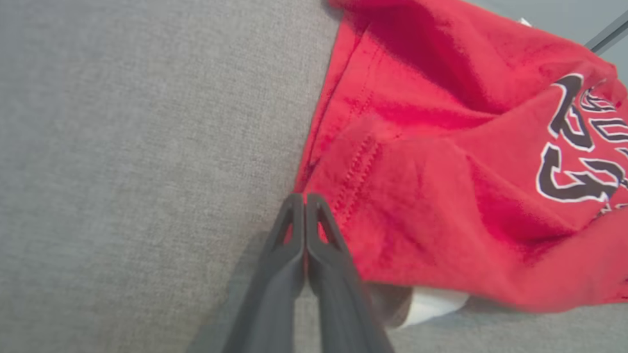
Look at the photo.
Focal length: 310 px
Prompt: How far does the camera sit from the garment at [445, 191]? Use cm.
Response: Depth: 11.1 centimetres.

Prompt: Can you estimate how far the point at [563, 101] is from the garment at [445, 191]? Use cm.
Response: The distance is about 13.3 centimetres.

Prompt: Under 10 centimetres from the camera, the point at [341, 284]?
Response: Yes.

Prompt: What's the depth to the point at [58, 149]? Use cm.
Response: It's 10.6 centimetres away.

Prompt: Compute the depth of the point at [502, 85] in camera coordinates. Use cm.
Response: The camera is 19.5 centimetres from the point at [502, 85].

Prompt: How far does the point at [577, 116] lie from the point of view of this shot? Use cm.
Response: About 22.2 centimetres.

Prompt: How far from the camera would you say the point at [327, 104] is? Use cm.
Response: The point at [327, 104] sits about 15.5 centimetres away.

